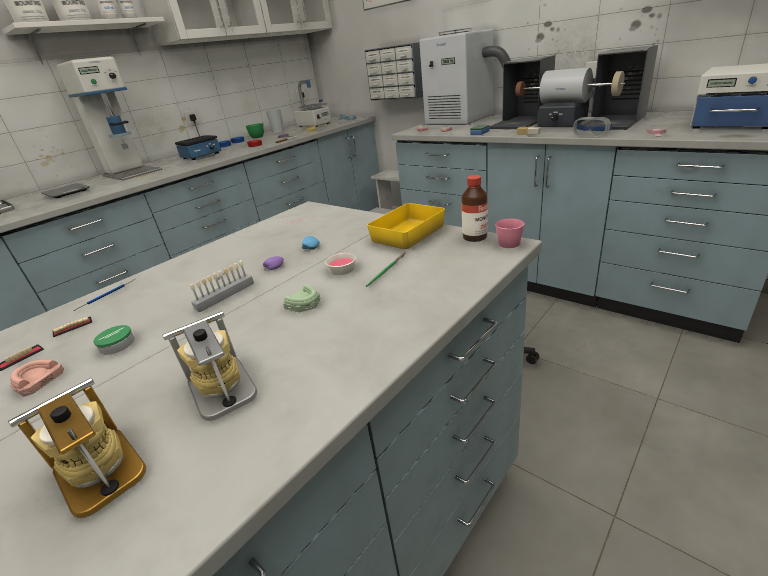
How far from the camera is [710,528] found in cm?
120.7

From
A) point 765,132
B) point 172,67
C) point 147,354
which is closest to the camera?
point 147,354

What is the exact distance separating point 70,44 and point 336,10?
170.4 centimetres

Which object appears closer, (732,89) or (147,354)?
(147,354)

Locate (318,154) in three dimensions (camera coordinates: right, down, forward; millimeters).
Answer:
(-459, -935, 2921)

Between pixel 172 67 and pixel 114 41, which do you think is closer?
pixel 114 41

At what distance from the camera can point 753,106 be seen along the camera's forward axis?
1.548m

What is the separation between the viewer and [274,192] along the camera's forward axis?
272.0cm

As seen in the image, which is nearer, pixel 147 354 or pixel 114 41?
pixel 147 354

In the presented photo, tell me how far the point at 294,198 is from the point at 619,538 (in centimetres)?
248.4

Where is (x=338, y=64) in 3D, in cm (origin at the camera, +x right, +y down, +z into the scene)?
(-35.2, -173.0, 322.9)

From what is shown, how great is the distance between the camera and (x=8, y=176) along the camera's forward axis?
2155mm

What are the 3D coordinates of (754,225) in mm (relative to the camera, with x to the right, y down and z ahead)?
(1402, -236, 1579)

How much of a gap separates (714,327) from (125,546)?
227.6 cm

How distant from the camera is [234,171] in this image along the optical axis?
247.5 cm

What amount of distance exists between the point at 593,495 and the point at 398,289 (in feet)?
3.394

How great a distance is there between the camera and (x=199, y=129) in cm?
283.0

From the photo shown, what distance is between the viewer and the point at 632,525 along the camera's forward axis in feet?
4.072

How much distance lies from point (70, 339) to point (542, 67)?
7.341ft

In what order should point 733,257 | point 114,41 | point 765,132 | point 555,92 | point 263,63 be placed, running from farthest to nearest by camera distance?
point 263,63 → point 114,41 → point 555,92 → point 733,257 → point 765,132

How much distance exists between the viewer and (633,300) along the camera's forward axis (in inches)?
78.68

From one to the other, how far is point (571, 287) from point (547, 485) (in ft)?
3.668

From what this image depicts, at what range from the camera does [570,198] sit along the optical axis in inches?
77.65
